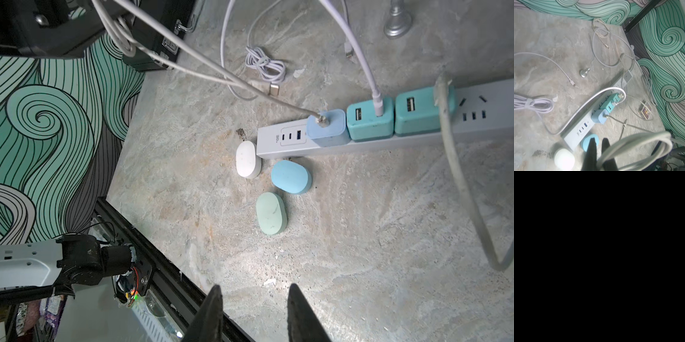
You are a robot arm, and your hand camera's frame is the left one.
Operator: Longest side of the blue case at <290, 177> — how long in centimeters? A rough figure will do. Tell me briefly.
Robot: 6 centimeters or so.
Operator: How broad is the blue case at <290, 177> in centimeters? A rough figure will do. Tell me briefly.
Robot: Around 4 centimeters across.
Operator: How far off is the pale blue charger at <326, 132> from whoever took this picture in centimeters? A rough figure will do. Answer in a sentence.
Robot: Its depth is about 22 centimeters.
